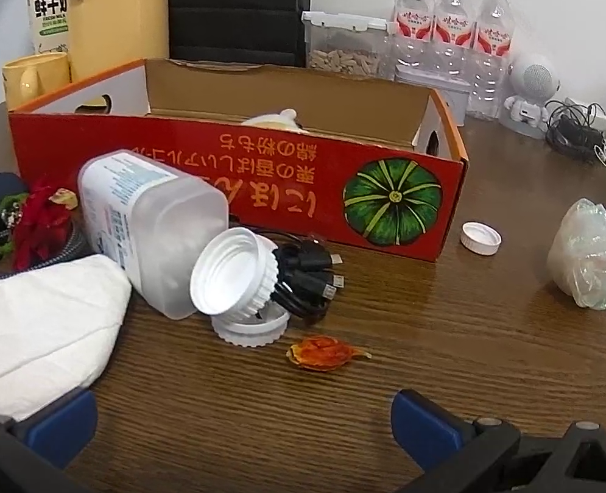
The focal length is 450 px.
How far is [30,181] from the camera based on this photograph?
0.31 metres

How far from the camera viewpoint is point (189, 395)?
0.18 meters

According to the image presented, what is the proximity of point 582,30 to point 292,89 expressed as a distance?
1.745ft

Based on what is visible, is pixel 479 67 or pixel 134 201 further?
pixel 479 67

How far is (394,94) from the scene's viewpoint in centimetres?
44.3

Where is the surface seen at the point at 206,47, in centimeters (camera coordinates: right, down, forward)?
(-13.4, -29.7, 61.8)

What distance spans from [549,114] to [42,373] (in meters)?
0.74

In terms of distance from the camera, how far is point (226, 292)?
0.19m

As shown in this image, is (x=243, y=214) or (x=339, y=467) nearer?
(x=339, y=467)

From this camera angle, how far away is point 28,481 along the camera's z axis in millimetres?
57

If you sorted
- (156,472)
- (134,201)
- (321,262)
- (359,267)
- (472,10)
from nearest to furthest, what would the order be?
1. (156,472)
2. (134,201)
3. (321,262)
4. (359,267)
5. (472,10)

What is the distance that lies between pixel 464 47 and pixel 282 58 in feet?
0.89

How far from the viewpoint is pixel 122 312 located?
0.20 m

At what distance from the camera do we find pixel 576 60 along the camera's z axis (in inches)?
24.07

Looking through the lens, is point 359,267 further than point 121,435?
Yes

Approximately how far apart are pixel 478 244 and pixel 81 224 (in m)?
0.26

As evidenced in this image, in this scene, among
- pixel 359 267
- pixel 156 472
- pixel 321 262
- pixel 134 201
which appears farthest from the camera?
pixel 359 267

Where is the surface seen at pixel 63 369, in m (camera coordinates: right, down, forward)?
(-0.099, 0.050, 0.165)

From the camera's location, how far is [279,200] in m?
0.28

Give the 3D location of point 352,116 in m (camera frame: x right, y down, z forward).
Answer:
(0.054, -0.137, 0.465)

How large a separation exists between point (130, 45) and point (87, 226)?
37.6cm

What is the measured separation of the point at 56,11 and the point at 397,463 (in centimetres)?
72.4

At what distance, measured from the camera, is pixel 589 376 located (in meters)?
0.21
